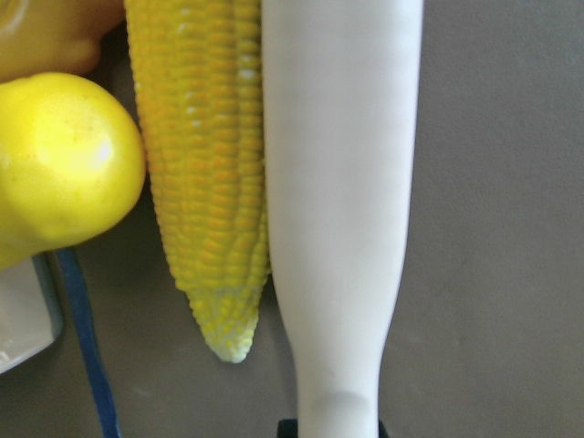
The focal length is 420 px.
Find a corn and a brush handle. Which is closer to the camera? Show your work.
Corn: at (195, 58), depth ≈ 11.5 cm
Brush handle: at (341, 58), depth ≈ 9.0 cm
Compare the depths: 9.0 < 11.5
Answer: brush handle
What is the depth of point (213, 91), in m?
0.116
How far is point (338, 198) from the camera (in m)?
0.096
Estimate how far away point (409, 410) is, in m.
0.179
